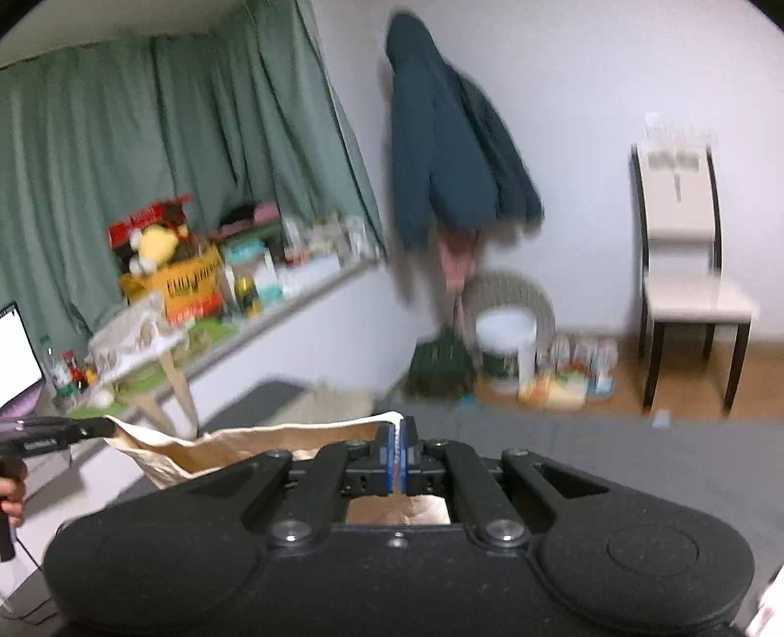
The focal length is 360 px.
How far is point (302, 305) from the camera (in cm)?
110.7
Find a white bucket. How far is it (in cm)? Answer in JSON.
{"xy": [504, 330], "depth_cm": 138.5}
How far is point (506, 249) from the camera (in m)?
1.585
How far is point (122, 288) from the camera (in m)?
1.020
